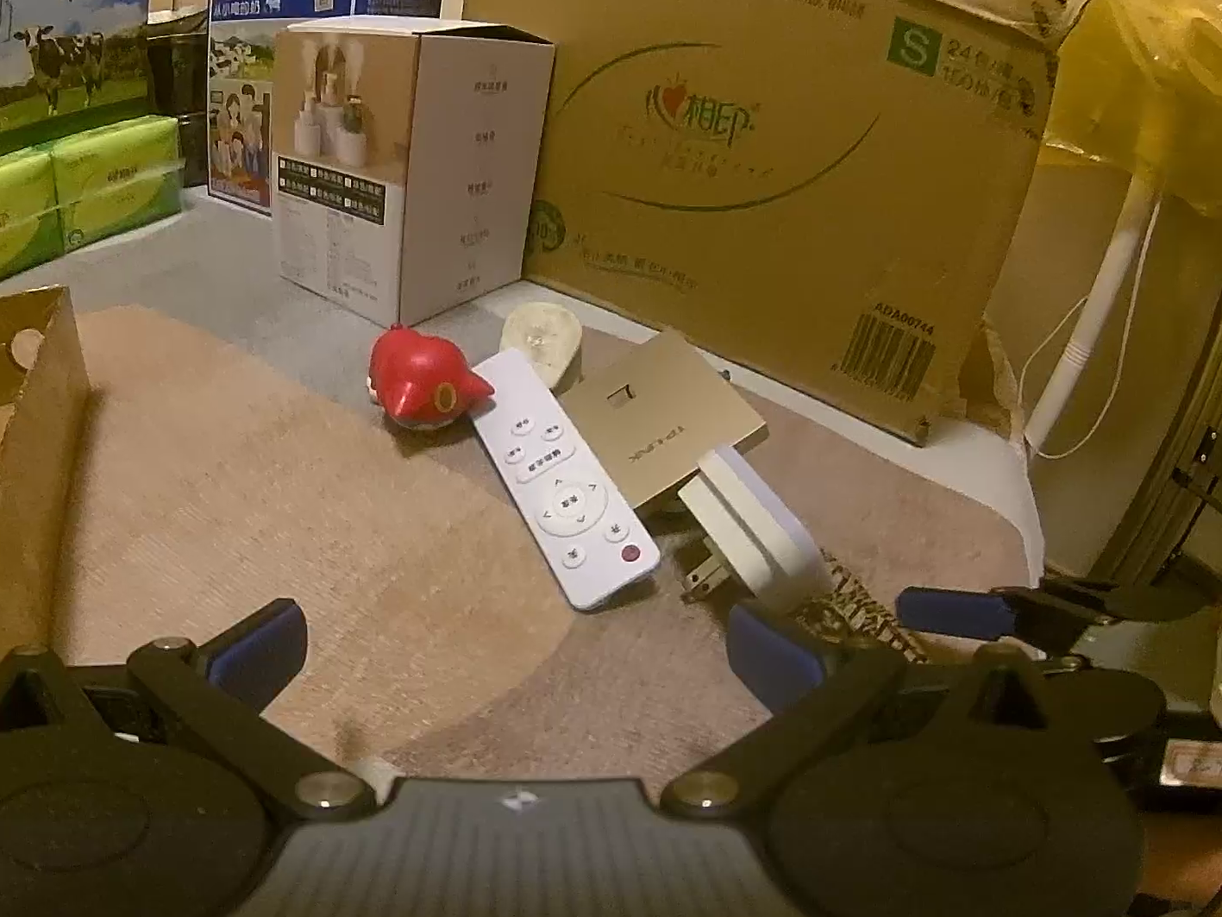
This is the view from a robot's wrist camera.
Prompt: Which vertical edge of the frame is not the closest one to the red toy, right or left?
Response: right

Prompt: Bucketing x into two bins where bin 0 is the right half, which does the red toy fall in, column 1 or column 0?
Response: column 1

